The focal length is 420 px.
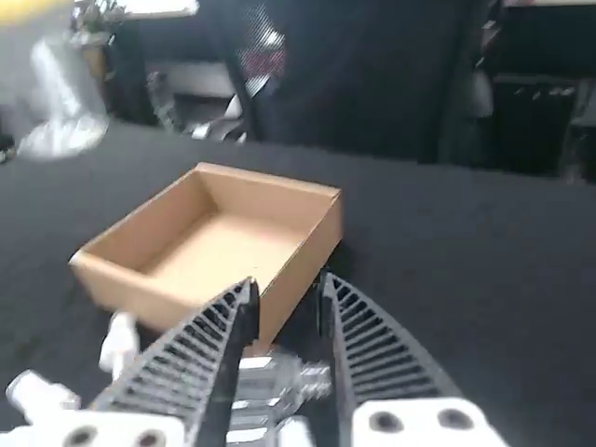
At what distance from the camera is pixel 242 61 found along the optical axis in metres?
0.725

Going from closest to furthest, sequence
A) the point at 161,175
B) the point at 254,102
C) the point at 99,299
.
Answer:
the point at 99,299 → the point at 161,175 → the point at 254,102

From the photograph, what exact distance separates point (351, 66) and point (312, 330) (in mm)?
457

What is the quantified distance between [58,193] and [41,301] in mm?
192

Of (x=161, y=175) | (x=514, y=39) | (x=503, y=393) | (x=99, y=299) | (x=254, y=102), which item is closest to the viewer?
(x=503, y=393)

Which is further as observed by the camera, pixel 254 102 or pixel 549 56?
pixel 549 56

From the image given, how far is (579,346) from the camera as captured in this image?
257mm

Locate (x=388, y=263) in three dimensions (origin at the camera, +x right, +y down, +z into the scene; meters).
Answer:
(0.066, 0.031, 0.331)

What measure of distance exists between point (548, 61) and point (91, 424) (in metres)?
1.582

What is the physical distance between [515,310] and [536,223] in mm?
102

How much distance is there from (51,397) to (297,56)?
55.5 centimetres

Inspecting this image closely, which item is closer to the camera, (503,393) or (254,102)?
(503,393)

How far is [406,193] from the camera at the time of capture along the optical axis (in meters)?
0.402

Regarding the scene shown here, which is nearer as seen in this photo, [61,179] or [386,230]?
[386,230]

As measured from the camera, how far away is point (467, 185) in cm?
40.1

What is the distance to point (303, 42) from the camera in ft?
2.093

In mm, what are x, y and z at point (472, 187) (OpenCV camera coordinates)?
(158, -34, 397)

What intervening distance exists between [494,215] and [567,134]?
123.9 cm

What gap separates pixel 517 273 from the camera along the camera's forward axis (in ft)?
1.014

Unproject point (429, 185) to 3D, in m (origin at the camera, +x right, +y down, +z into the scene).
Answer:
(0.121, -0.037, 0.408)

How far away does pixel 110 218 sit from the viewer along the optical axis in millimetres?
454

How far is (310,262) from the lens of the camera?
1.020 ft

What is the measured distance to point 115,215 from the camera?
45.8cm
